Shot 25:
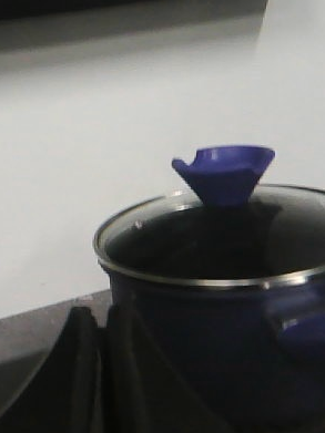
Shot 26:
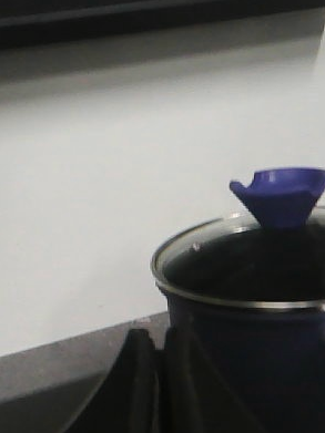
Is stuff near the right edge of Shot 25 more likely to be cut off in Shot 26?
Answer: Yes.
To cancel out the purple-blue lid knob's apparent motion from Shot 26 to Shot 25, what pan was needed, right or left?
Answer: Left.
